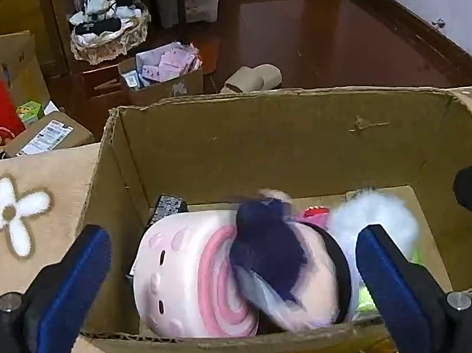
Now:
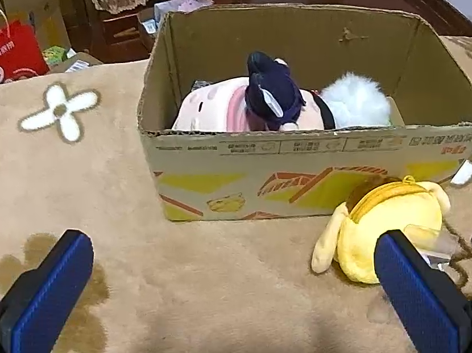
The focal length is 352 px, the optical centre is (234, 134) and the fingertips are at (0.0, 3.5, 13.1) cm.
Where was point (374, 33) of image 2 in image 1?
[394, 117]
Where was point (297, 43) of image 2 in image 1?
[297, 139]
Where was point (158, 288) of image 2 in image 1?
out of view
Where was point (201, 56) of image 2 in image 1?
[168, 161]
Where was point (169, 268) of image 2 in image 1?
out of view
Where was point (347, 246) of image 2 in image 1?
out of view
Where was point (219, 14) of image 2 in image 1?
[189, 109]
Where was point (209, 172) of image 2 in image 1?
out of view
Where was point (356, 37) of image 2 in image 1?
[371, 125]
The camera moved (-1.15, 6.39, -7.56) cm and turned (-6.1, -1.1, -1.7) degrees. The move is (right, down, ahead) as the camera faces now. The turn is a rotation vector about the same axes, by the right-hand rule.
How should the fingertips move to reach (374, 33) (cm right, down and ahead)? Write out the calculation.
In image 1: (394, 117)
Lens distortion: too large to triangulate
Estimated depth ≈ 30.7 cm
Right of the camera ≈ 13.4 cm
Down from the camera ≈ -9.7 cm
Offset = (right, down, depth) - fingertips = (13.4, -9.7, 30.7) - (0.0, 3.5, 13.1) = (13.4, -13.2, 17.6) cm
Is that point where the fingertips would close? no
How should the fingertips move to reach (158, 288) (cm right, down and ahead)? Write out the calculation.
In image 1: out of view, so can't triangulate
Estimated depth ≈ 23.8 cm
Right of the camera ≈ -5.6 cm
Down from the camera ≈ 11.4 cm
Offset = (right, down, depth) - fingertips = (-5.6, 11.4, 23.8) - (0.0, 3.5, 13.1) = (-5.6, 7.9, 10.7) cm
Is that point where the fingertips would close? no
